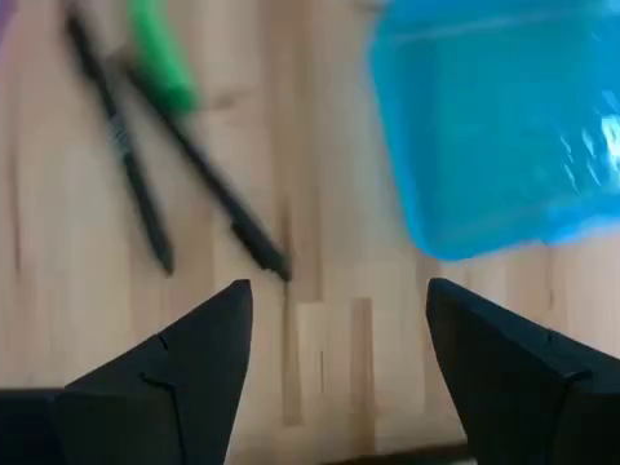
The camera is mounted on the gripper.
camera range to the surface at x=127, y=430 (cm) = 4
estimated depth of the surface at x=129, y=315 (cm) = 21
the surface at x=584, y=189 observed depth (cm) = 26
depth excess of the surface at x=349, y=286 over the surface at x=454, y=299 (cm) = 14
